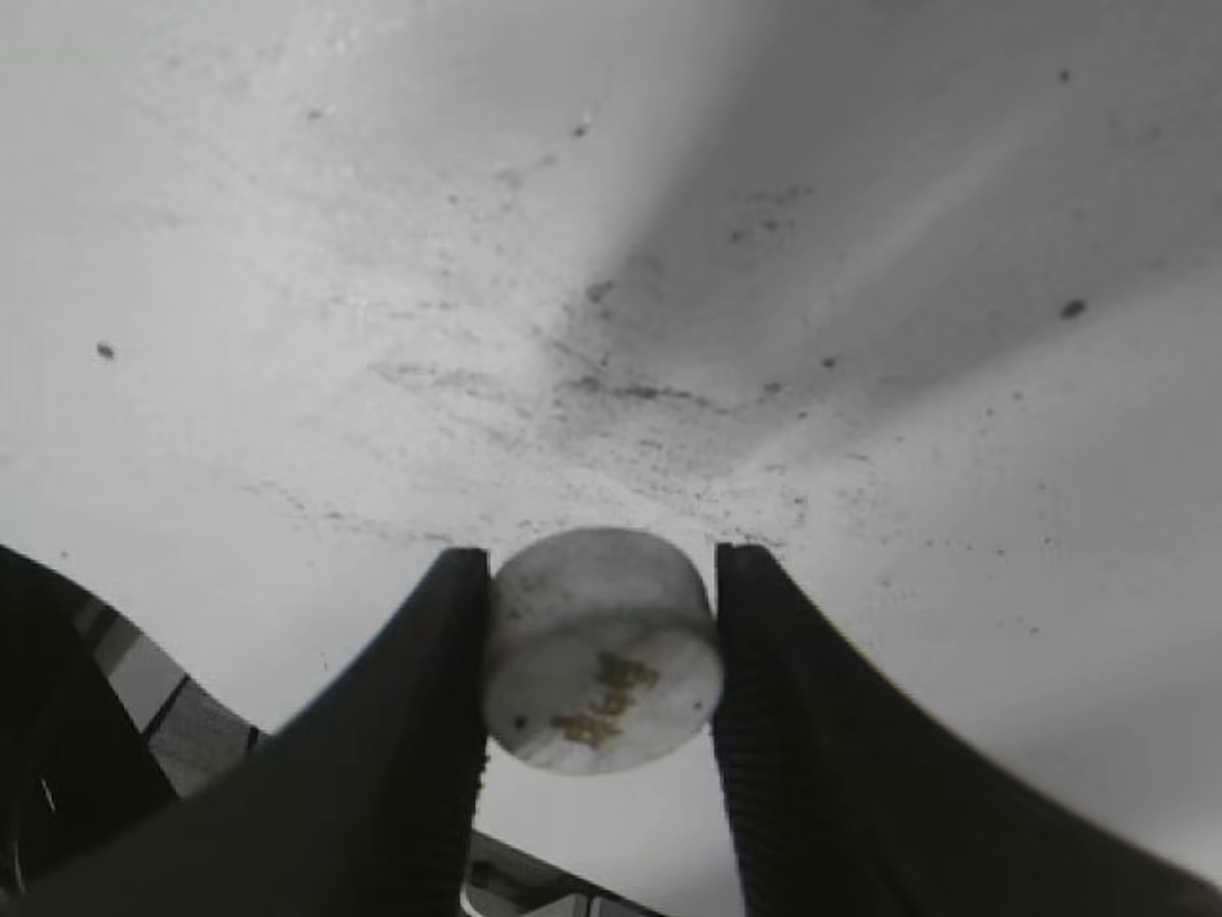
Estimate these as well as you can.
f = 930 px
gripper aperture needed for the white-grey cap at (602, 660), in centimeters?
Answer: 2.6 cm
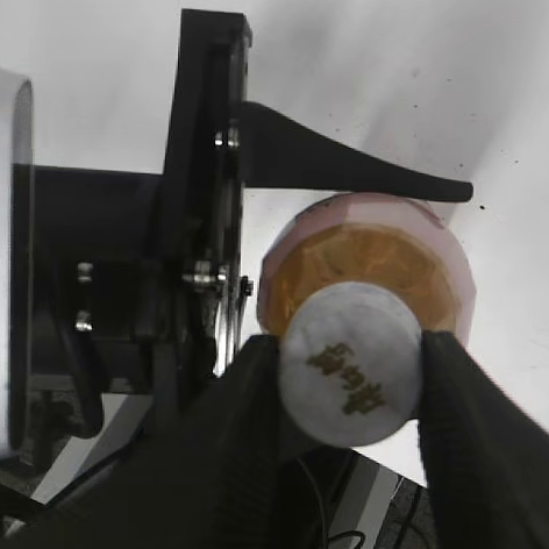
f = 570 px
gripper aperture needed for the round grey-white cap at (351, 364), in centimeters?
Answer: 2.7 cm
